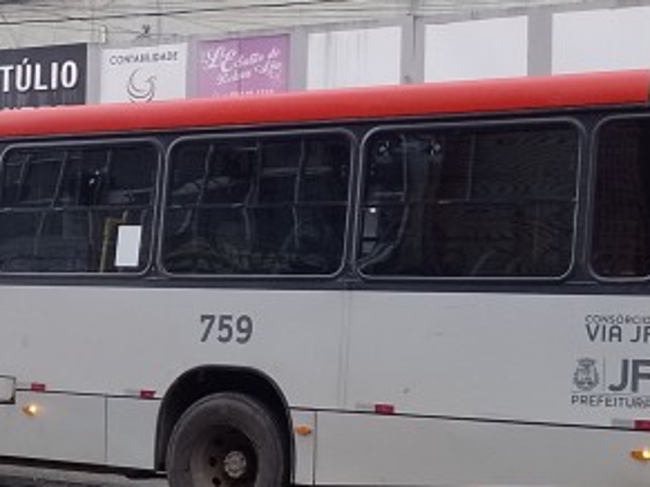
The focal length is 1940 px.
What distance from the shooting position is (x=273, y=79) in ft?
71.5

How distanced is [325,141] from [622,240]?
2.57 m

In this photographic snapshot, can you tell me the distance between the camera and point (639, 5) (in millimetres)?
18890

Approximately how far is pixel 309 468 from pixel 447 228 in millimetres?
2112

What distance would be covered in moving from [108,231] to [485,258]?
11.7ft

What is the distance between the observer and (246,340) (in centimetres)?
1470

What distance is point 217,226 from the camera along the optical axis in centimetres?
1493

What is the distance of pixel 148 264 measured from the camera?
50.2 ft

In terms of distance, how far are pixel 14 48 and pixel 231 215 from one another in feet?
39.4

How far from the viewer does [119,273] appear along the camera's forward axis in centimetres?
1548

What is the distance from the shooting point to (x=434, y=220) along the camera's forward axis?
544 inches

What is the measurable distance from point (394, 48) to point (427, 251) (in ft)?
23.4

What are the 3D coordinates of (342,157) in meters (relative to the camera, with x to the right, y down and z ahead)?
(0.13, -0.64, 14.33)

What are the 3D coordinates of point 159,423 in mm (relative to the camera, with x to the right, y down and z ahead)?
(-1305, 1420, 15248)

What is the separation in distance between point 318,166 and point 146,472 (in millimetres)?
2999

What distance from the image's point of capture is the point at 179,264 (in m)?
15.1

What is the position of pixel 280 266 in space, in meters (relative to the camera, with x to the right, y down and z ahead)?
(-0.34, 0.18, 14.54)

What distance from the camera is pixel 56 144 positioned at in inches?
628
